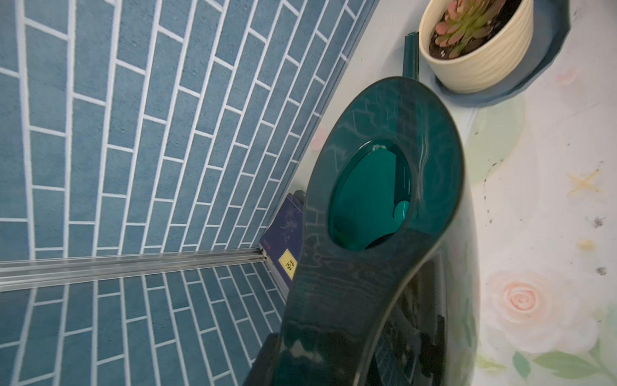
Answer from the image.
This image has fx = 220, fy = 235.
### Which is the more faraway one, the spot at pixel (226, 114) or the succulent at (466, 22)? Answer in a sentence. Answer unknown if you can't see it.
Comparing the spot at pixel (226, 114) with the succulent at (466, 22), the object at greater depth is the spot at pixel (226, 114).

